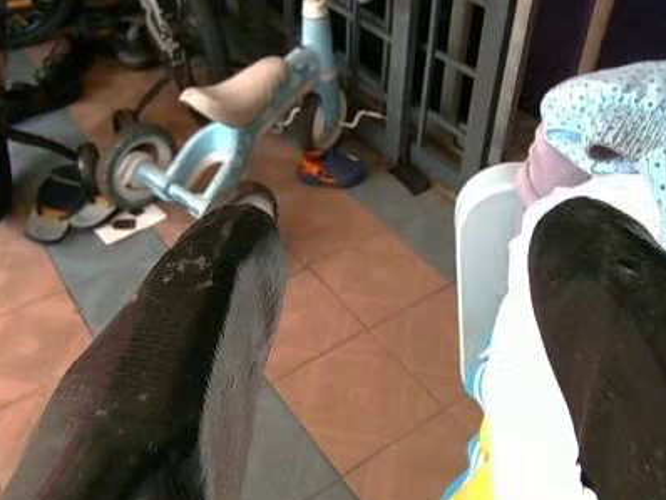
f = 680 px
depth to the white cloth at <537, 435> (inches): 10.3
depth reading for the point at <417, 127> (inches): 49.6
farther target (the point at <526, 405>, the point at <373, 395>): point at <373, 395>
the point at <107, 263> z-depth (inches): 46.0
distance camera to the point at <476, 246> (inches): 16.2
